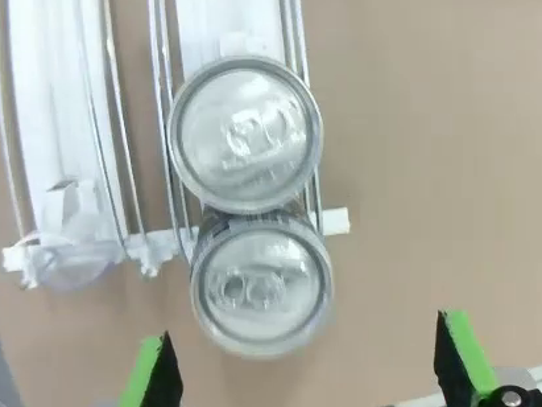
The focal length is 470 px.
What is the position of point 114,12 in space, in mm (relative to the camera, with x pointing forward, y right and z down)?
(284, -103, -124)

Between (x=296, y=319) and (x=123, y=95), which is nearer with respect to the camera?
(x=296, y=319)

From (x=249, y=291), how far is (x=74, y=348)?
22.7 cm

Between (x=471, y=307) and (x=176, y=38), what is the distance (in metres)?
0.298

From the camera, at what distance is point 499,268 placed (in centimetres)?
34.8

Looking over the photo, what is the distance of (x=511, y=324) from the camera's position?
1.183 ft

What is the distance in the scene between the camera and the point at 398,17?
300 mm

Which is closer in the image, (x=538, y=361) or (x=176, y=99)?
(x=176, y=99)

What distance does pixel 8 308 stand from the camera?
323mm

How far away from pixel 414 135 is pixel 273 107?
0.608ft

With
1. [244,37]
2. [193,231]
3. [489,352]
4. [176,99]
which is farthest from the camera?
[489,352]

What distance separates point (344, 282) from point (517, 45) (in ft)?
0.721

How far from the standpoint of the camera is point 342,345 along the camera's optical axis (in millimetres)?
350

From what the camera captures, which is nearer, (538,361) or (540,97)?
(540,97)

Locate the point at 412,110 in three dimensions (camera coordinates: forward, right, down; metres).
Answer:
(0.315, 0.097, -0.064)

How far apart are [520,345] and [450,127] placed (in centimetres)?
20.7

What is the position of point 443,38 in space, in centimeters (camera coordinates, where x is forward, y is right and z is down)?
(30.5, 12.0, -11.5)

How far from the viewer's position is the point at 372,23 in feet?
0.984

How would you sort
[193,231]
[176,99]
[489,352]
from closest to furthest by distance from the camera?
1. [176,99]
2. [193,231]
3. [489,352]

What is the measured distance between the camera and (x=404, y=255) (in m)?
0.338

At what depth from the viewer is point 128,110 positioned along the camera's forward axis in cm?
29.8

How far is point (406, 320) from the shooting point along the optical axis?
350 mm

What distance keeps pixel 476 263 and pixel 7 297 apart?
0.362 metres
